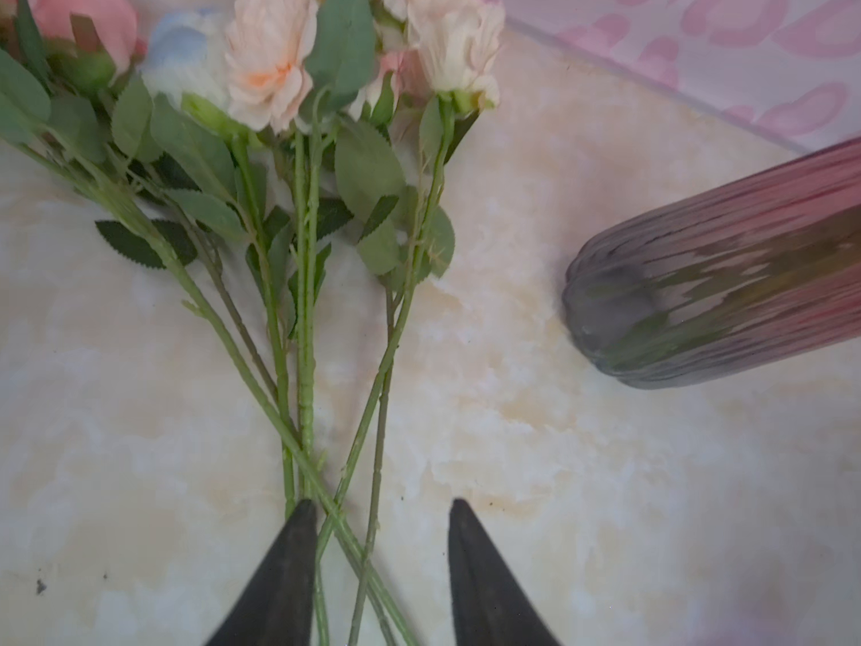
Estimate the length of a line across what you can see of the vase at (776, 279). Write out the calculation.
Real size ≈ 8.0 cm
Endpoints: (742, 179), (802, 352)
Size in the image = sqrt((802 - 742)^2 + (352 - 179)^2) = 183 px
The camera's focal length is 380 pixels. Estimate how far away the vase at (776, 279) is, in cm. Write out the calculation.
Depth = focal length * real size / size in the image = 380 * 8.0 / 183 = 16.6 cm
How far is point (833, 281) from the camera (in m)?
0.149
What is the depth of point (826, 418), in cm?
29.6
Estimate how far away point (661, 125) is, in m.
0.342
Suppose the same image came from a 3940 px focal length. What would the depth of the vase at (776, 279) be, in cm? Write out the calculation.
Depth = focal length * real size / size in the image = 3940 * 8.0 / 183 = 172.2 cm
